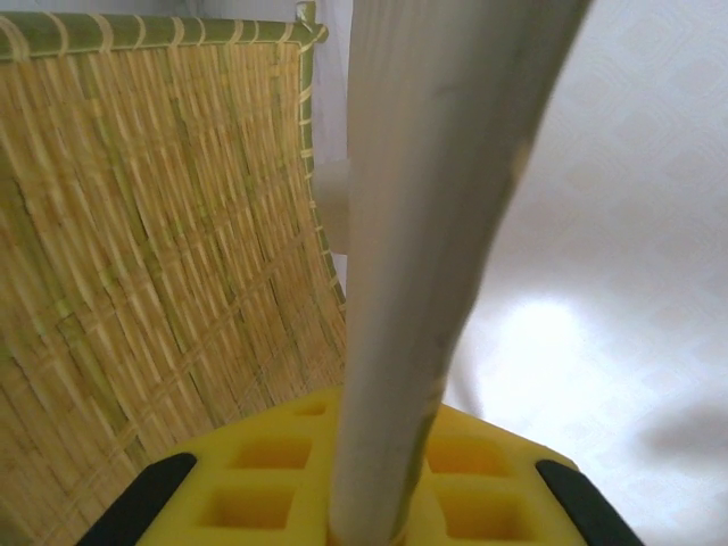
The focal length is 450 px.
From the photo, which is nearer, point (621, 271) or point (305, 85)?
point (305, 85)

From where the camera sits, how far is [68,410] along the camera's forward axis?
4.20 inches

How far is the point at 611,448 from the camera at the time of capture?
0.439 metres

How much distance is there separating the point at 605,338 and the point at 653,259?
81 mm

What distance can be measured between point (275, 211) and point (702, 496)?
49.7cm

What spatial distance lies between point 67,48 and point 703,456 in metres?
0.549

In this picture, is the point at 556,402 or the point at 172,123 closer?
the point at 172,123

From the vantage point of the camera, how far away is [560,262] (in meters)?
0.387

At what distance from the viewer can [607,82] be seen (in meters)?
0.330

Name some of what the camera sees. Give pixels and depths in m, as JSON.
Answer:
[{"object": "square plate", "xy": [422, 229], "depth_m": 0.041}]

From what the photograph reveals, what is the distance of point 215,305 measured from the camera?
17.1cm

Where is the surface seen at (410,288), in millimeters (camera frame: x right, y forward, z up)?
(5, 43, -2)

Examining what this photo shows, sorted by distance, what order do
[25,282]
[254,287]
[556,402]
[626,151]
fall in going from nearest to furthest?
[25,282], [254,287], [626,151], [556,402]

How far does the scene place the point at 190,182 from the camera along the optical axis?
15.7cm

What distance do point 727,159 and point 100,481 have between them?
423 mm

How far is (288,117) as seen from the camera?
8.64 inches

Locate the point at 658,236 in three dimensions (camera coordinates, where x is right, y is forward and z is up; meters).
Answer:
(0.240, 0.358, 0.028)

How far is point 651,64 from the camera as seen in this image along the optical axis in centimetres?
31.9
